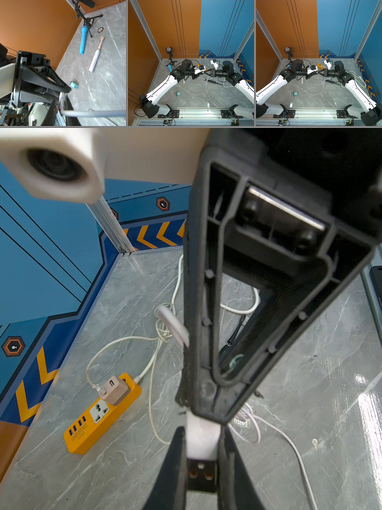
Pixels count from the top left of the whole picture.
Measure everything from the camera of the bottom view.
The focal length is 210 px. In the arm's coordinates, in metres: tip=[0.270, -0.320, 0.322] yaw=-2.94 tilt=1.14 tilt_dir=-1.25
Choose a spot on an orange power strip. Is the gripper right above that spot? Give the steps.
Orange power strip: at (100, 415)
Going straight down, the gripper lands at: (203, 436)
Gap right in the picture ≈ -0.288 m
Gap up in the picture ≈ 0.094 m
Picture right, in the arm's axes = (cos(yaw), sin(yaw)) = (cos(-2.94), sin(-2.94)) = (-0.980, -0.200)
Picture up, in the arm's axes = (-sin(yaw), cos(yaw)) = (0.200, -0.980)
Move = gap right · picture right + gap up · picture up = -0.288 · (-0.980, -0.200) + 0.094 · (0.200, -0.980) = (0.301, -0.035) m
New position = tip + move = (0.270, -0.320) + (0.301, -0.035) = (0.571, -0.355) m
Distance to move = √(0.301² + (-0.035)²) = 0.303 m
Lined up (within 0.02 m)? 0.303 ≥ 0.02, so no
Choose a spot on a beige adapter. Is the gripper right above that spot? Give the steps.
Beige adapter: at (116, 389)
Going straight down, the gripper lands at: (203, 436)
Gap right in the picture ≈ -0.234 m
Gap up in the picture ≈ 0.123 m
Picture right, in the arm's axes = (cos(yaw), sin(yaw)) = (cos(-2.94), sin(-2.94)) = (-0.980, -0.200)
Picture up, in the arm's axes = (-sin(yaw), cos(yaw)) = (0.200, -0.980)
Move = gap right · picture right + gap up · picture up = -0.234 · (-0.980, -0.200) + 0.123 · (0.200, -0.980) = (0.254, -0.074) m
New position = tip + move = (0.270, -0.320) + (0.254, -0.074) = (0.524, -0.394) m
Distance to move = √(0.254² + (-0.074)²) = 0.265 m
Lined up (within 0.02 m)? 0.265 ≥ 0.02, so no
